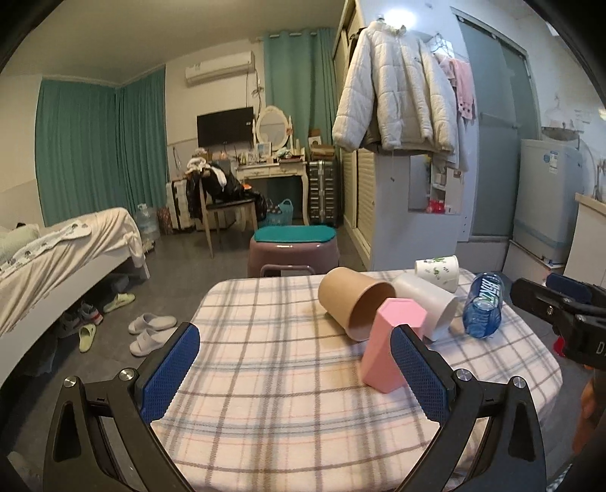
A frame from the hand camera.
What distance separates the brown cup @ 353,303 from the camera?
Approximately 26.7 cm.
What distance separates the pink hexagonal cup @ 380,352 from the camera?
Approximately 20.5 cm.
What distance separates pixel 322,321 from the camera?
Approximately 34.6 cm.
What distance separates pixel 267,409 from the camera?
Approximately 21.1 cm.
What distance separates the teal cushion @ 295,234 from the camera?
Approximately 86.1 cm.
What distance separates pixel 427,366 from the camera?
Approximately 7.1 cm.
